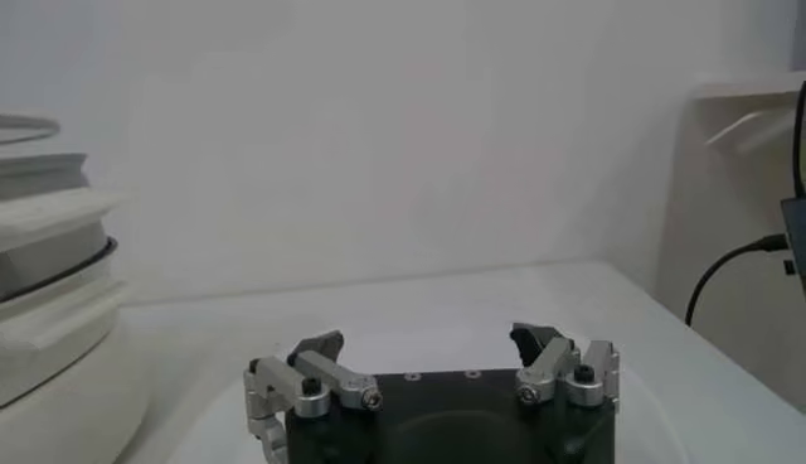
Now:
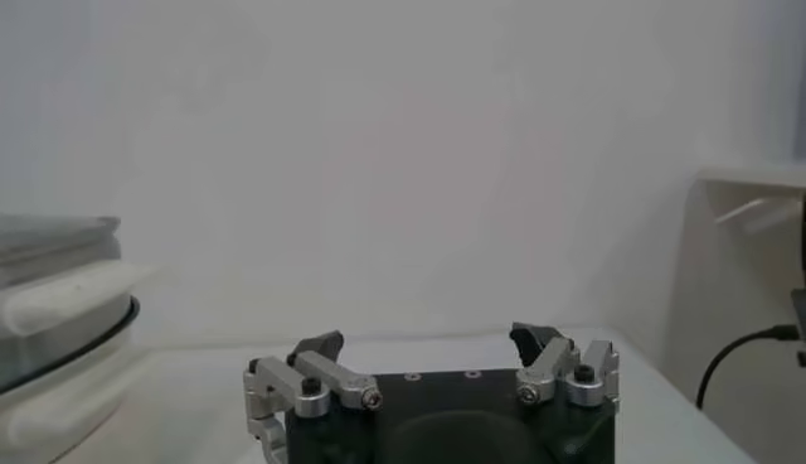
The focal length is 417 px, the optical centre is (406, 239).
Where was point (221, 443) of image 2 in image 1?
[214, 379]
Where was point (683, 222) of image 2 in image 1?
[674, 146]
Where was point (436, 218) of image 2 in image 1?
[422, 154]
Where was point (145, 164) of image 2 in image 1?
[118, 112]
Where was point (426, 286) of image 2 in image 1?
[415, 225]
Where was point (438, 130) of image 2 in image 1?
[420, 59]
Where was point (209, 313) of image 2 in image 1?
[199, 263]
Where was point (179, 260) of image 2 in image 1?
[164, 211]
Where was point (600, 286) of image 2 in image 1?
[590, 217]
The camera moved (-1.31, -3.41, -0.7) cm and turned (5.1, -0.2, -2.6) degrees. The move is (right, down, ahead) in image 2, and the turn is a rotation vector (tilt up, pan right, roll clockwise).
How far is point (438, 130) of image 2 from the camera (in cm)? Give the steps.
In image 1: (420, 59)
Lens distortion: small
With the camera's turn undone = (420, 59) rotated by (-5.1, 0.2, 2.6) degrees = (428, 102)
Parallax in y = 102 - 130 = -28 px
Pixels from centre = 102 - 239 = -137 px
Depth = (focal length × move down - pixels from centre × move ahead) / parallax = (417 × (-3.41) - (-137) × (-0.7)) / (-28) = (-1421.97 - 95.9) / (-28) = -1517.87 / (-28) = 54.2 cm
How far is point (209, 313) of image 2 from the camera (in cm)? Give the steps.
In image 1: (199, 263)
Lens distortion: small
With the camera's turn undone = (199, 263) rotated by (-5.1, 0.2, 2.6) degrees = (197, 291)
Parallax in y = 291 - 313 = -22 px
Pixels from centre = 291 - 239 = 52 px
Depth = (focal length × move down - pixels from centre × move ahead) / parallax = (417 × (-3.41) - 52 × (-0.7)) / (-22) = (-1421.97 - (-36.4)) / (-22) = -1385.57 / (-22) = 63.0 cm
